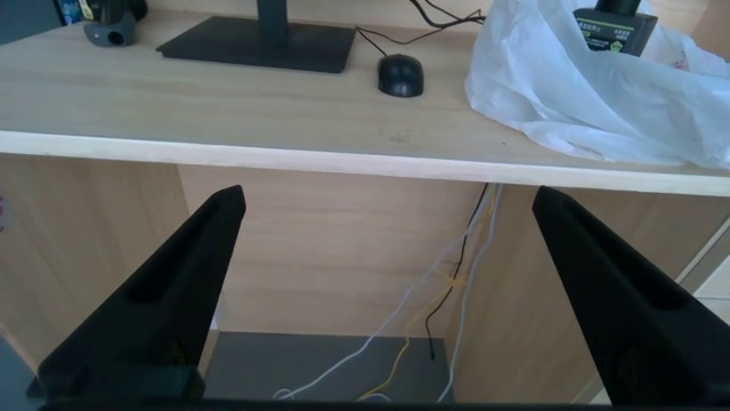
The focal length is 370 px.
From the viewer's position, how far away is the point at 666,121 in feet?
0.880

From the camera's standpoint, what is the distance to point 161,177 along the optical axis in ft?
2.545

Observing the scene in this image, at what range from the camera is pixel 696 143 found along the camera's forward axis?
260mm

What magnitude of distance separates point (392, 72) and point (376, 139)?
130 mm

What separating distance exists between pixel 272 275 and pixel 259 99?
0.767m

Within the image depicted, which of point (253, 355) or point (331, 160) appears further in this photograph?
point (253, 355)

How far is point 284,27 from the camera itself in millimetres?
512

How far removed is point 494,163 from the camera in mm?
301

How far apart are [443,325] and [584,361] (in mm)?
629

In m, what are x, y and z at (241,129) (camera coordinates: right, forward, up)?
(-0.102, 0.312, 0.070)

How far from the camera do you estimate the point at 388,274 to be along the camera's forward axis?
1051 millimetres

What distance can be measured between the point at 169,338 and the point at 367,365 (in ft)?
3.797

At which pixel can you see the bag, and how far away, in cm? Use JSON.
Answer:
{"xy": [593, 79], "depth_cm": 29.8}

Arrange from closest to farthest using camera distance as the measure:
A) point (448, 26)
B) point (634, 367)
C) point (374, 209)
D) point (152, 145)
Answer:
point (634, 367), point (152, 145), point (448, 26), point (374, 209)

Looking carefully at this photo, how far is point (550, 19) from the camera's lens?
13.15 inches

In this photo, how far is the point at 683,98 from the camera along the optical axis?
0.814 ft

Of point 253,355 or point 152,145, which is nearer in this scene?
point 152,145

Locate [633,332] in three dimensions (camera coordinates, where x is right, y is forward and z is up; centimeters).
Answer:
(5.9, 8.1, -2.6)
